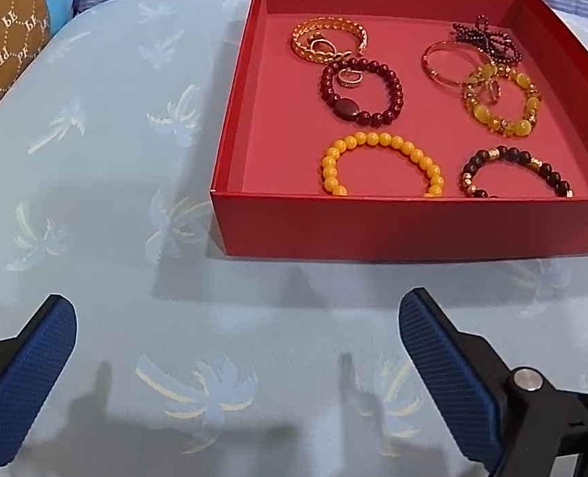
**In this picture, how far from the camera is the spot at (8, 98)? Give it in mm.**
Somewhere near 272 mm.

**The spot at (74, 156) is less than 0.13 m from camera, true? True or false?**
false

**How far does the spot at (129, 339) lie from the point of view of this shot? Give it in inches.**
The depth is 7.0 in.

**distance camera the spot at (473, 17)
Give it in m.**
The spot at (473, 17) sits about 0.312 m away.

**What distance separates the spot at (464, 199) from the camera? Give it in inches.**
Close to 6.1 in.

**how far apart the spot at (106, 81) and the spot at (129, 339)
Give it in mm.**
Estimated: 204 mm.

